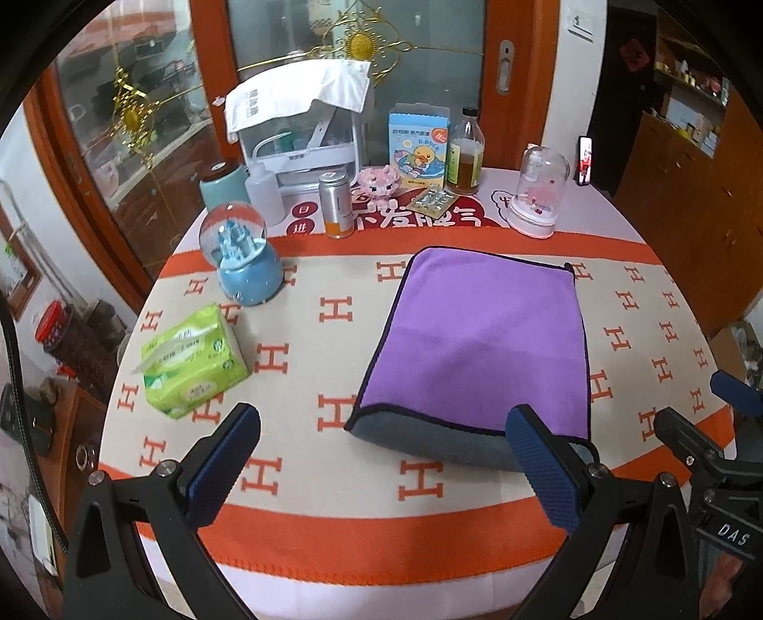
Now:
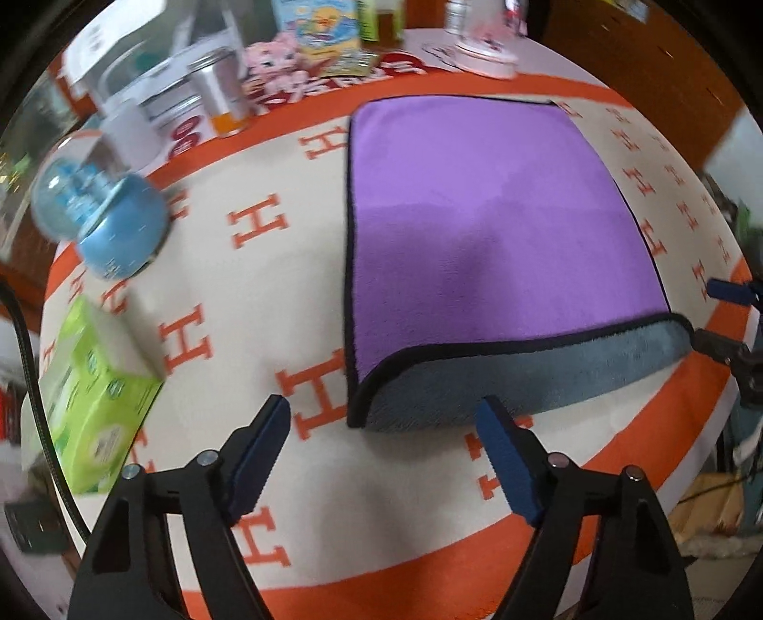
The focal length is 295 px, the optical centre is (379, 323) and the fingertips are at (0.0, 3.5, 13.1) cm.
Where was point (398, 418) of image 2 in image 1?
[367, 436]
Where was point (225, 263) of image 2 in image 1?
[310, 327]
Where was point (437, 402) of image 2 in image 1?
[388, 435]
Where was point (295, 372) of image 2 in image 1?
[328, 397]
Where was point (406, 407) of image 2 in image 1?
[371, 431]
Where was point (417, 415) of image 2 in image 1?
[377, 435]
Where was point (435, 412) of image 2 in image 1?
[386, 440]
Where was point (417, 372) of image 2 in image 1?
[381, 415]
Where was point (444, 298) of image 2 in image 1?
[415, 386]
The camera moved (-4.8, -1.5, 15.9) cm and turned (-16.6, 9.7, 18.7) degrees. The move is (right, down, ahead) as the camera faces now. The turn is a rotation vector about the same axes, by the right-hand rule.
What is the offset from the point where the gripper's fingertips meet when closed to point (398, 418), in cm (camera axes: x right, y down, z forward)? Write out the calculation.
Same point in image 1: (367, 436)
Lens distortion: too large to triangulate
Depth: about 14.2 cm
Right of the camera: about 1.0 cm
Down from the camera: about 4.8 cm
Offset = (right, down, depth) - fingertips = (1.0, 4.8, 14.2) - (0.0, 3.5, 13.1) = (1.0, 1.3, 1.1) cm
Between the fingers? maybe
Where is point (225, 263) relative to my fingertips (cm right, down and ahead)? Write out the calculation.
Same point in image 1: (310, 327)
Lens distortion: too large to triangulate
Depth: about 20.4 cm
Right of the camera: about -12.0 cm
Down from the camera: about -4.7 cm
Offset = (right, down, depth) - fingertips = (-12.0, -4.7, 20.4) - (0.0, 3.5, 13.1) = (-12.0, -8.2, 7.3) cm
Between the fingers? no
